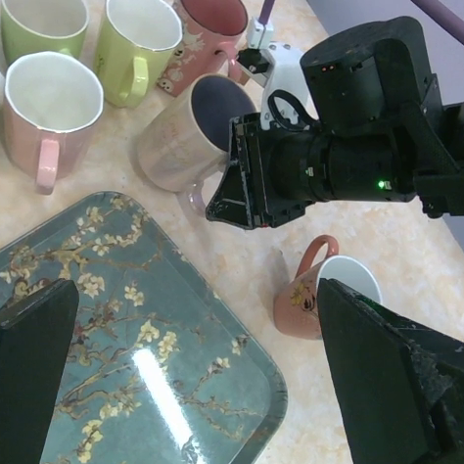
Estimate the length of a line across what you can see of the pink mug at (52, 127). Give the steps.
Actual size ≈ 12.6 cm
Opposite edges: (50, 192), (55, 52)
Apparent size = sqrt((55 - 50)^2 + (192 - 52)^2) = 140 px
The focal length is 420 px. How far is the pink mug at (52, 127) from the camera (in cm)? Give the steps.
Distance = focal length * actual size / apparent size = 420 * 12.6 / 140 = 37.8 cm
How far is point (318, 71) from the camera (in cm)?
25.8
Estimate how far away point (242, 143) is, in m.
0.36
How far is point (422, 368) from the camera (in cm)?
8.1
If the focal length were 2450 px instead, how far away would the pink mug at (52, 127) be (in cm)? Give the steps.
Distance = focal length * actual size / apparent size = 2450 * 12.6 / 140 = 220.5 cm
